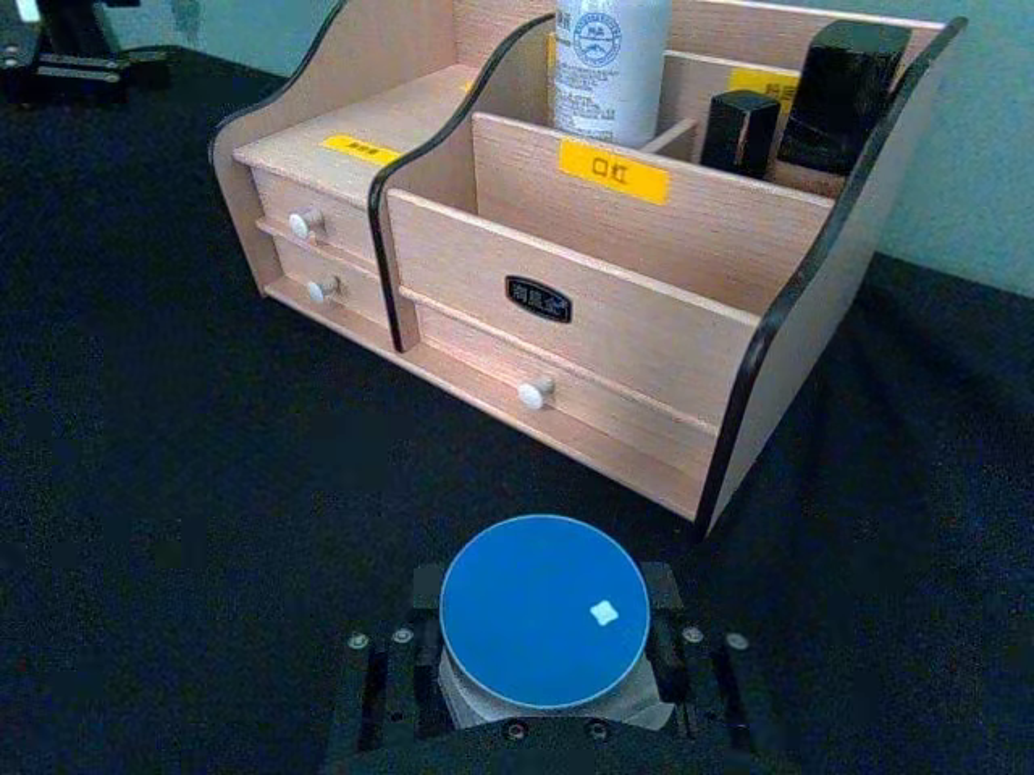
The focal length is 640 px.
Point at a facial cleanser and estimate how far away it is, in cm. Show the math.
Position in the image: (611, 65)
Edges: (554, 71), (663, 73)
Size in the image = √((663 − 554)² + (73 − 71)²) = 109 px
Real size ≈ 4.3 cm
Depth = focal length × real size / size in the image = 640 × 4.3 / 109 = 25.2 cm
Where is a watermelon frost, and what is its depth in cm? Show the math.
Position in the image: (545, 611)
Edges: (440, 611), (650, 611)
Size in the image = 650 − 440 = 210 px
Real size ≈ 4.6 cm
Depth = focal length × real size / size in the image = 640 × 4.6 / 210 = 14.0 cm
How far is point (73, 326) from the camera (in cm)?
35.0
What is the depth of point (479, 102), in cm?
28.4
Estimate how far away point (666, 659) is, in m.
0.135
